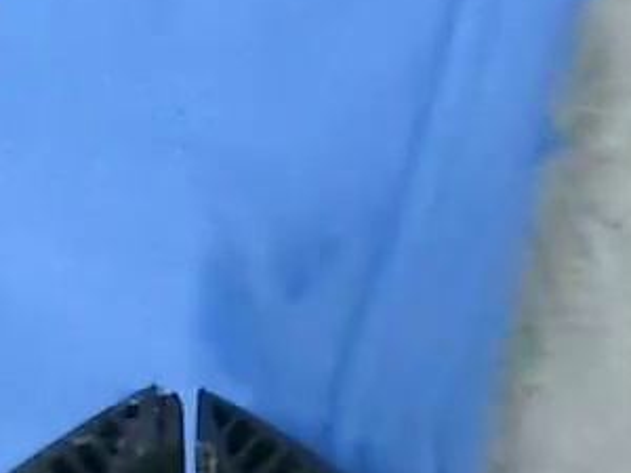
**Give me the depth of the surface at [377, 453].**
approximately 0.164 metres

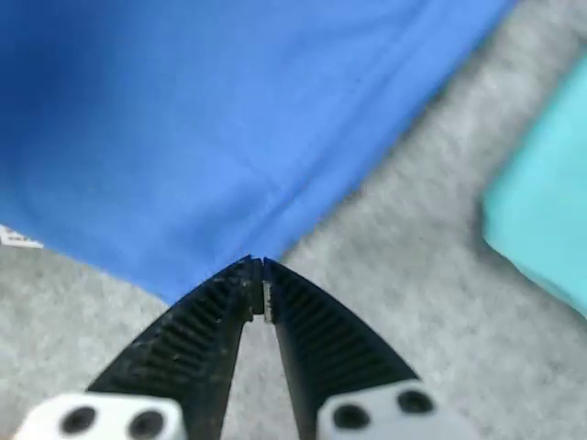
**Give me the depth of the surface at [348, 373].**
approximately 0.087 metres

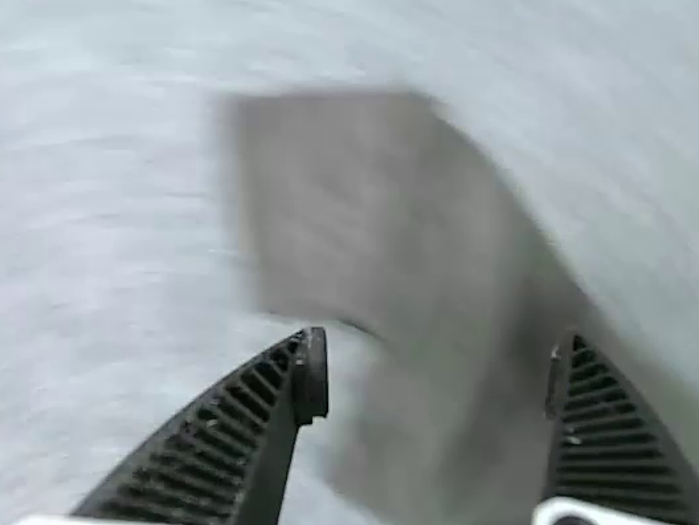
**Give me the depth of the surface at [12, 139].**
approximately 0.330 metres

